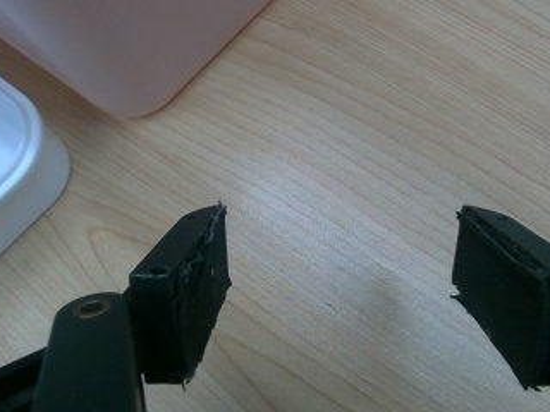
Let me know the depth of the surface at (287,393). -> Approximately 13 cm.
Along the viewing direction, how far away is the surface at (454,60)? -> Approximately 17 cm.
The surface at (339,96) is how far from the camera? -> Approximately 17 cm.
